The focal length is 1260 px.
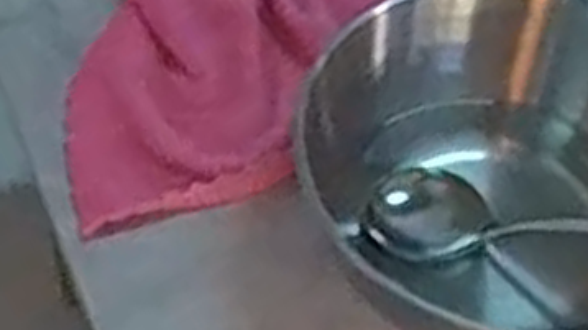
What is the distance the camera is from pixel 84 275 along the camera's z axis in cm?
50.4

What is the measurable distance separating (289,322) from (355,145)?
0.271 ft

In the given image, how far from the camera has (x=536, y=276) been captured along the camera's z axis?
19.70 inches

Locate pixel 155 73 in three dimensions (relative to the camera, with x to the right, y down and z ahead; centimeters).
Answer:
(-6.3, -4.2, 56.9)

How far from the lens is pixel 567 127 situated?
18.47 inches

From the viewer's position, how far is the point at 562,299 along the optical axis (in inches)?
19.58

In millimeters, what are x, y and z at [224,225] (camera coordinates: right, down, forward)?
(-29, 25, 520)

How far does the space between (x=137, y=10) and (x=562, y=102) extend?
0.663ft

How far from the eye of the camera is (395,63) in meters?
0.52

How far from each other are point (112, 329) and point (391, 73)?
0.15 meters

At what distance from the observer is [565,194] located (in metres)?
0.48

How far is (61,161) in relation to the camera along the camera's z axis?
21.57 inches

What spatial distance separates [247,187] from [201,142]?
3.8 cm

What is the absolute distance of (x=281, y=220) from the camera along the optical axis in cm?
51.8

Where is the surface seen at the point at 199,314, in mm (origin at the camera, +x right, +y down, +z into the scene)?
(-37, 59, 496)

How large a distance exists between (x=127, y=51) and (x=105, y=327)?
13.9 cm

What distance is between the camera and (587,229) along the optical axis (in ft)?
1.58
